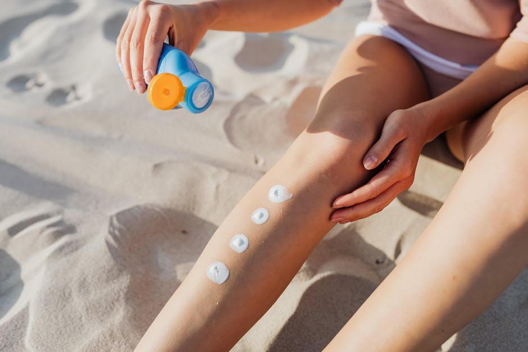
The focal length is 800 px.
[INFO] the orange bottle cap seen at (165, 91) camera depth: 41.0 inches
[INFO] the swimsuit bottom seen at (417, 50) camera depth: 52.1 inches
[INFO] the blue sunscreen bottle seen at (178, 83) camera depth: 41.0 inches
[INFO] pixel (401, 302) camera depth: 39.2 inches
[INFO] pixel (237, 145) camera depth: 58.6 inches
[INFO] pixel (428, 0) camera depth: 50.3 inches
